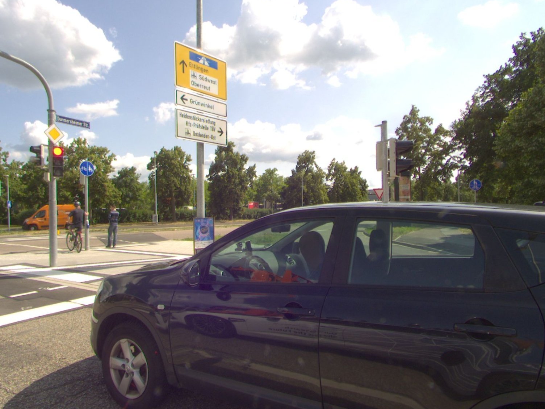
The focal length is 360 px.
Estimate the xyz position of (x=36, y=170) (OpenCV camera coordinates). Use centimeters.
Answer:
(-3352, -472, 4841)

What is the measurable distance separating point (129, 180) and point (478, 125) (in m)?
39.4

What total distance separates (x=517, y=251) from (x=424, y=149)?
37.2 m

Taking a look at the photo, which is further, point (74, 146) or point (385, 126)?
point (74, 146)

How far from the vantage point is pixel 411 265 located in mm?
3171

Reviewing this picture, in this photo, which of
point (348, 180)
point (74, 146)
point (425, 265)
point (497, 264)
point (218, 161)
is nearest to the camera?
point (497, 264)

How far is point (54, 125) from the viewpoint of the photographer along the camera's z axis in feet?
31.1

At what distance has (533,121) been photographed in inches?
738

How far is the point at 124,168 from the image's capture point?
4858 cm

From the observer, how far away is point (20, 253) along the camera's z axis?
1232 cm

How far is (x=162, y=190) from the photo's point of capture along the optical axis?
145 feet

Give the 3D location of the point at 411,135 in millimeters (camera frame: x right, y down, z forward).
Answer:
(13966, -6728, 37150)

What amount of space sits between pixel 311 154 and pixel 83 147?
135 ft

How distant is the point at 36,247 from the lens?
46.8ft

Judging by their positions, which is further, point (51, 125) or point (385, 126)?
point (51, 125)

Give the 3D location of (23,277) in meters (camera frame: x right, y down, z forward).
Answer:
(-5.82, 1.64, 7.93)

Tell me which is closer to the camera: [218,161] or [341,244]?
[341,244]

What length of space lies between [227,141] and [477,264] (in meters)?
8.93

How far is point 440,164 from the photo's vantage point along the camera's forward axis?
112 feet

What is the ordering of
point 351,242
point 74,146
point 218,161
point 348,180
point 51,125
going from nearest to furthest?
point 351,242
point 51,125
point 74,146
point 218,161
point 348,180

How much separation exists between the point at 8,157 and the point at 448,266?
2453 inches

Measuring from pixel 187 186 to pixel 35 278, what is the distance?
126 ft

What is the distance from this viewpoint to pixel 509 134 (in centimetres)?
1993
